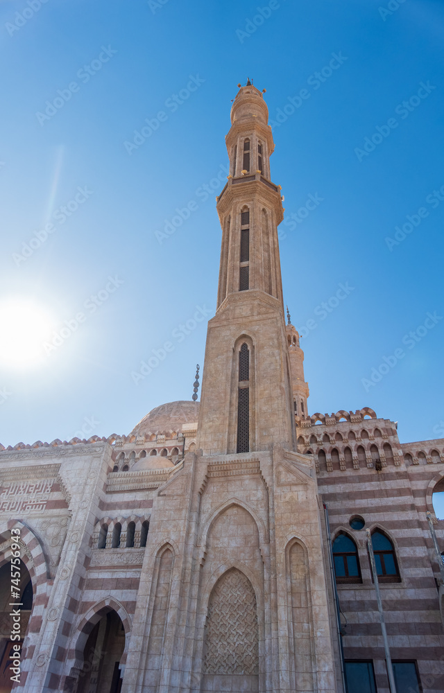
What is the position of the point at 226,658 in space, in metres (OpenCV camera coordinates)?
(0.13, 9.16, 14.14)

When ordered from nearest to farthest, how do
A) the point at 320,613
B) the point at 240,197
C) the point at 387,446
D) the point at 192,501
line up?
the point at 320,613 → the point at 192,501 → the point at 387,446 → the point at 240,197

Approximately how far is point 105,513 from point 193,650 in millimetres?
7606

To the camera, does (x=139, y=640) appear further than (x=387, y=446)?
No

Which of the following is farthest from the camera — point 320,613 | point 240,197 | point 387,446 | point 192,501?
point 240,197

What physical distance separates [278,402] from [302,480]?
375 cm

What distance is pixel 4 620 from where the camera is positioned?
20.7 metres

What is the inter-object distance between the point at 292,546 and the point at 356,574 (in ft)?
21.1

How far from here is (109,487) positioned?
69.2 feet

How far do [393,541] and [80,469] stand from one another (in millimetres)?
13475

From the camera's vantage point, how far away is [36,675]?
52.3 ft

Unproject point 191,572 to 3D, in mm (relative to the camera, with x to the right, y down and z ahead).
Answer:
(-958, 7169, 15281)

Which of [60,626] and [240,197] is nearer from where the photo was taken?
[60,626]

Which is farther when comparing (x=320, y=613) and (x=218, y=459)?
(x=218, y=459)

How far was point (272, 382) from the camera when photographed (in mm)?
19531

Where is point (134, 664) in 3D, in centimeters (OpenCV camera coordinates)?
(-253, 916, 1386)

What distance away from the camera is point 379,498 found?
68.2 ft

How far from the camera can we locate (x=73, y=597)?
17688 mm

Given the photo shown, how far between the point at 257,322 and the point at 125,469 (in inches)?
444

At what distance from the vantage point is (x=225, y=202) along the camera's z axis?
27422 mm

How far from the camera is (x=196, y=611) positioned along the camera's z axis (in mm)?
14758

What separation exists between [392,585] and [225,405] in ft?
30.9

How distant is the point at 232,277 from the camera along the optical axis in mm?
23922
